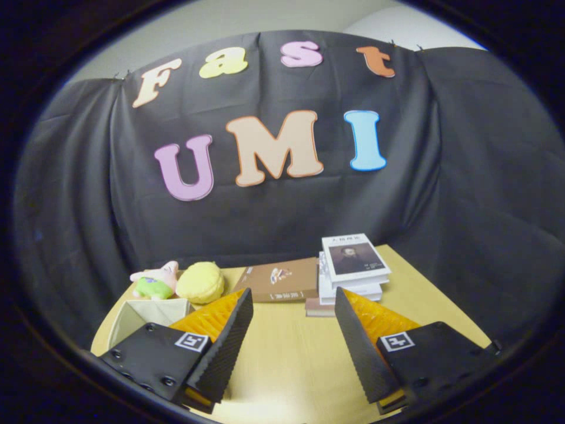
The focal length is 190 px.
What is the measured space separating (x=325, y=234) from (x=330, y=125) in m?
0.553

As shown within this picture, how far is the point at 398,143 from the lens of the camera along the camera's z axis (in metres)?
0.716

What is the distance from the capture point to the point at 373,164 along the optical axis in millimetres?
757

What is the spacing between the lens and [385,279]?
41.5cm

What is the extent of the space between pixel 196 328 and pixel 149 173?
95.2cm

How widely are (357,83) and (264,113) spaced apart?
0.456 m

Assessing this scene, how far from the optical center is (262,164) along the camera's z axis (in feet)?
2.496

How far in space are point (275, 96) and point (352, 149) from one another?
418 millimetres

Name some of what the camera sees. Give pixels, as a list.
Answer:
- storage box (146,318)

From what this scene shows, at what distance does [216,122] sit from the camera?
2.297 ft

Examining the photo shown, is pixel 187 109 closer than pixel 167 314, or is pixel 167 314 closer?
pixel 167 314

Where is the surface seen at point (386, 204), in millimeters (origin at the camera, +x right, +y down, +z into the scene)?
(471, -46, 790)

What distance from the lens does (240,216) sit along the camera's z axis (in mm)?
830

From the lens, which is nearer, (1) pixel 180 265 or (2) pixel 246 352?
(2) pixel 246 352

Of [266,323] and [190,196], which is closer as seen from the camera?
[266,323]

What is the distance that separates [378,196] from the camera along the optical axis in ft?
2.596

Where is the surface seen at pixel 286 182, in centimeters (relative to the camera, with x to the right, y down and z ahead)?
(1.4, -13.8, 78.6)

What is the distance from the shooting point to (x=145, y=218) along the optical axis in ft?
2.699
